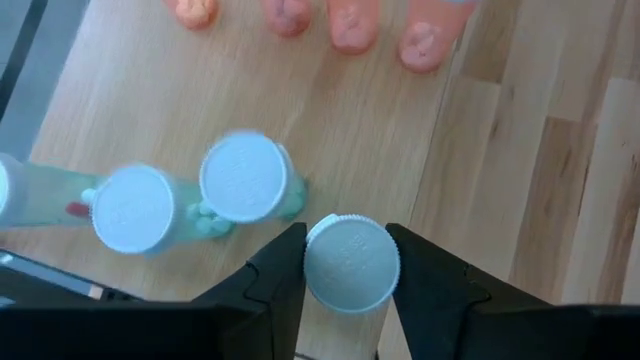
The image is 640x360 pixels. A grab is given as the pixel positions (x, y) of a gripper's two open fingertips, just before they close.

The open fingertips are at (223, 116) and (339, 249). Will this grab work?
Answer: Yes

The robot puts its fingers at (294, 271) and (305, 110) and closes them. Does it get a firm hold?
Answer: Yes

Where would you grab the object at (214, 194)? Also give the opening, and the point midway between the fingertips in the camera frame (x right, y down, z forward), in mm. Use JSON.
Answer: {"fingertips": [[274, 98], [277, 282]], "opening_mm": 70, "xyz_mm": [-18, 2, 124]}

